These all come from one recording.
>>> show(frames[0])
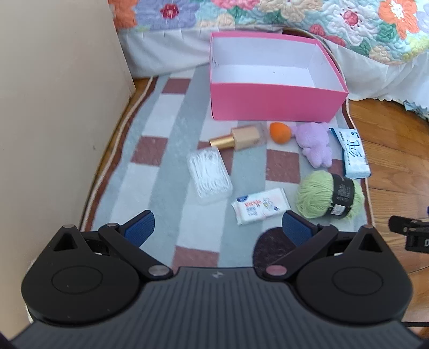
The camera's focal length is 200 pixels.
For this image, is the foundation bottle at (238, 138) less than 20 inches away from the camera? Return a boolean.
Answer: true
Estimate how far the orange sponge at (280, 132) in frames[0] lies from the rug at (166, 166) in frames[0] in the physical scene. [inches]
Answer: The straight-line distance between the rug at (166, 166) in frames[0] and the orange sponge at (280, 132) in frames[0] is 9.2 inches.
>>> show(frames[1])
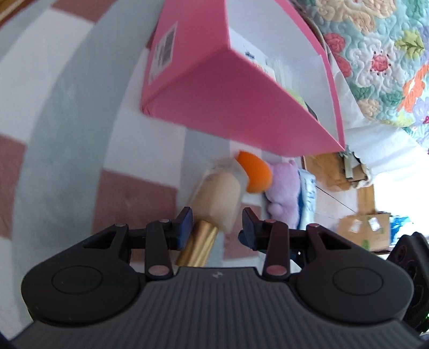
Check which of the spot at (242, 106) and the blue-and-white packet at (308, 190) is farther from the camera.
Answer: In terms of distance to the camera, between the spot at (242, 106) and the blue-and-white packet at (308, 190) the larger belongs to the blue-and-white packet at (308, 190).
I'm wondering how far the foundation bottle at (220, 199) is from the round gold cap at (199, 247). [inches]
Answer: Straight-line distance, the round gold cap at (199, 247) to the foundation bottle at (220, 199): 1.5 inches.
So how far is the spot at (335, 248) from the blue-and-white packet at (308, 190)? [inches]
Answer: Measured point to point, the spot at (335, 248) and the blue-and-white packet at (308, 190) are 11.3 inches apart.
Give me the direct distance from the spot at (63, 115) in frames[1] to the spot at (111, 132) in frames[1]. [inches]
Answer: Measured in 3D, the distance from the spot at (63, 115) in frames[1] to the spot at (111, 132) in frames[1] is 1.7 inches.
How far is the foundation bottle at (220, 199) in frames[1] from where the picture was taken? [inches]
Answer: In camera coordinates, the foundation bottle at (220, 199) in frames[1] has a depth of 5.8 inches.
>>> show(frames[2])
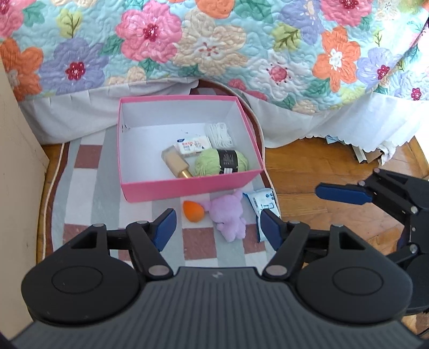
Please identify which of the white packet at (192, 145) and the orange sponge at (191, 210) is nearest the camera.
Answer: When the white packet at (192, 145) and the orange sponge at (191, 210) are compared by distance to the camera, the closer is the orange sponge.
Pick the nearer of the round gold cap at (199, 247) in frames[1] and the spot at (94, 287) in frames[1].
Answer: Of the round gold cap at (199, 247) in frames[1] and the spot at (94, 287) in frames[1], the lower depth value goes to the spot at (94, 287) in frames[1].
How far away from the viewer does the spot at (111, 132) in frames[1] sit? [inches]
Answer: The estimated depth of the spot at (111, 132) in frames[1] from the camera is 5.7 inches.
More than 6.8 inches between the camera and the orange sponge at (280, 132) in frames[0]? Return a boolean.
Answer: true
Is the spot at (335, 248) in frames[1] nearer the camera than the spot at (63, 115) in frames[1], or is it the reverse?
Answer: From the camera's viewpoint, the closer of the spot at (335, 248) in frames[1] and the spot at (63, 115) in frames[1] is the spot at (335, 248) in frames[1].
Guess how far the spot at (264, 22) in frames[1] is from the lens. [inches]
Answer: The image puts the spot at (264, 22) in frames[1] at a depth of 10.2 inches.
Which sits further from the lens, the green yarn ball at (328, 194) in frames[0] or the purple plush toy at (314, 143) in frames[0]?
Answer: Of the two, the purple plush toy at (314, 143) in frames[0] and the green yarn ball at (328, 194) in frames[0], the farther is the purple plush toy.
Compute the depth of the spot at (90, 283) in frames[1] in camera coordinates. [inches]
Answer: The estimated depth of the spot at (90, 283) in frames[1] from the camera is 1.9 inches.
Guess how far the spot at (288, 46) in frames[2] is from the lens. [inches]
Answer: The distance from the camera to the spot at (288, 46) in frames[2] is 13.1 inches.
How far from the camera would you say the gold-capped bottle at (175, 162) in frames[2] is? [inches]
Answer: From the lens, the gold-capped bottle at (175, 162) in frames[2] is about 17.6 inches away.
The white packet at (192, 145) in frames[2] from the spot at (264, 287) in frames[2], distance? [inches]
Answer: The estimated distance from the spot at (264, 287) in frames[2] to the white packet at (192, 145) in frames[2] is 17.8 inches.
